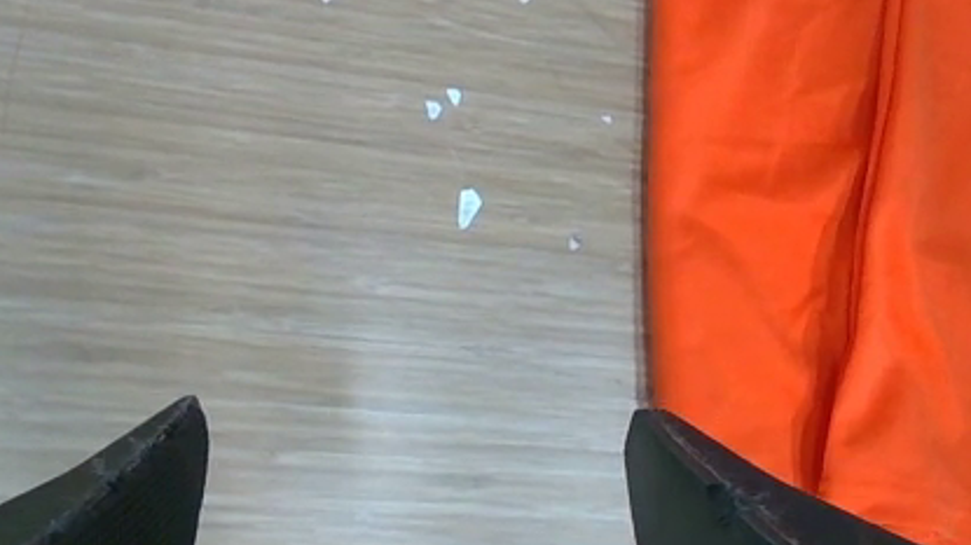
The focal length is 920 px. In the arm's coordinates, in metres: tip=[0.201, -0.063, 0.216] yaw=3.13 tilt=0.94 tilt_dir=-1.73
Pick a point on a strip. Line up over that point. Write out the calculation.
Strip: pixel (747, 263)
Going straight down, the gripper lands at: (316, 385)
Error right in the picture ≈ 0.180 m
Error up in the picture ≈ 0.051 m
Picture right, in the arm's axes = (cos(yaw), sin(yaw)) = (cos(3.13), sin(3.13)) = (-1.000, 0.012)
Picture up, in the arm's axes = (-sin(yaw), cos(yaw)) = (-0.012, -1.000)
Move = error right × picture right + error up × picture up = 0.180 × (-1.000, 0.012) + 0.051 × (-0.012, -1.000) = (-0.181, -0.049) m
Goal = tip + move = (0.201, -0.063) + (-0.181, -0.049) = (0.020, -0.112) m
Length of the move = √((-0.181)² + (-0.049)²) = 0.188 m
Already lined up (within 0.02 m)? 0.188 ≥ 0.02, so no
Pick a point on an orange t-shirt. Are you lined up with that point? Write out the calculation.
Orange t-shirt: pixel (855, 146)
Going straight down, the gripper lands at: (316, 385)
Error right in the picture ≈ 0.232 m
Error up in the picture ≈ 0.104 m
Picture right, in the arm's axes = (cos(yaw), sin(yaw)) = (cos(3.13), sin(3.13)) = (-1.000, 0.012)
Picture up, in the arm's axes = (-sin(yaw), cos(yaw)) = (-0.012, -1.000)
Move = error right × picture right + error up × picture up = 0.232 × (-1.000, 0.012) + 0.104 × (-0.012, -1.000) = (-0.233, -0.101) m
Goal = tip + move = (0.201, -0.063) + (-0.233, -0.101) = (-0.032, -0.164) m
Length of the move = √((-0.233)² + (-0.101)²) = 0.254 m
Lined up (within 0.02 m)? 0.254 ≥ 0.02, so no
